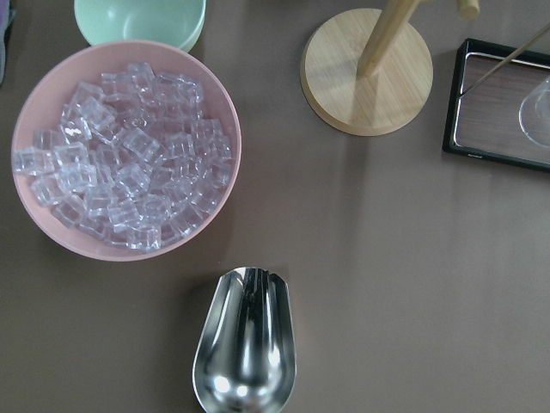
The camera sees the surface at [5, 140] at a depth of 44 centimetres.
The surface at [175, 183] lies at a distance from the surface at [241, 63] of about 17 centimetres.
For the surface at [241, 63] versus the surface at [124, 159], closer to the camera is the surface at [124, 159].
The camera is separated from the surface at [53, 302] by 42 centimetres.
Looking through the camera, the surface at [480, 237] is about 44 centimetres away.
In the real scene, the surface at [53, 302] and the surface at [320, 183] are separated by 31 centimetres, point to point.
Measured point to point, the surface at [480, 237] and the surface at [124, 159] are 39 centimetres apart.
